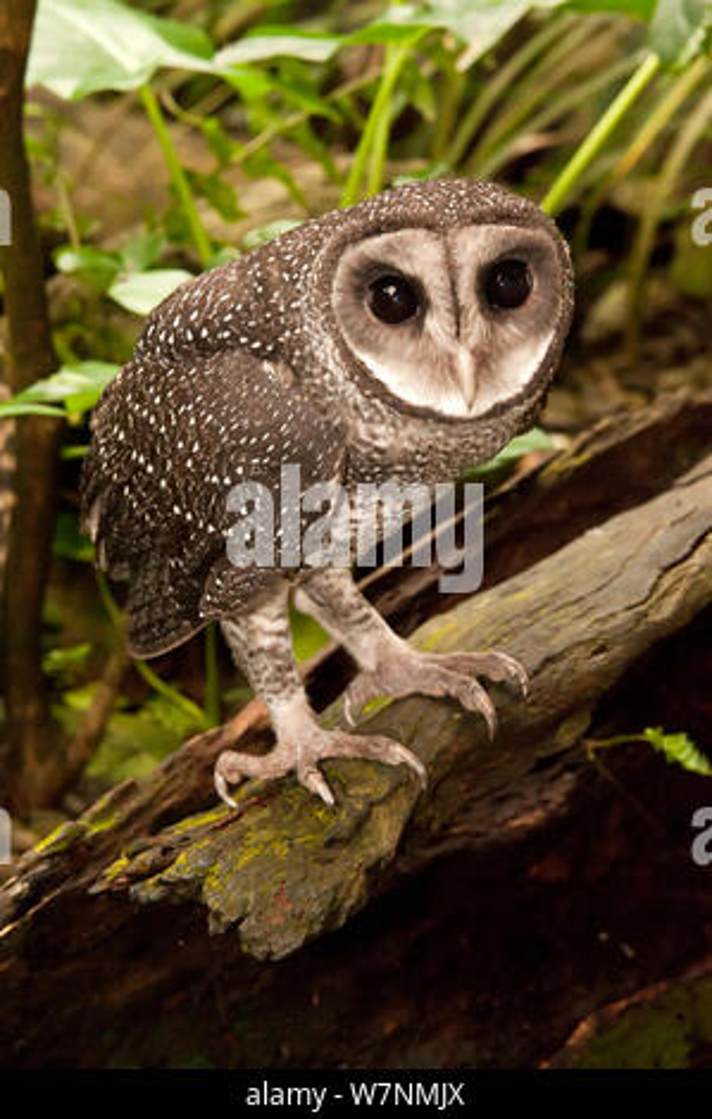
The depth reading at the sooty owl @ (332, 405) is 34 in.
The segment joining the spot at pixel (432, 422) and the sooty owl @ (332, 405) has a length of 2 in.
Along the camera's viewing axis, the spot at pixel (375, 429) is 34 in out.
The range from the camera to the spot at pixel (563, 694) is 38 in.
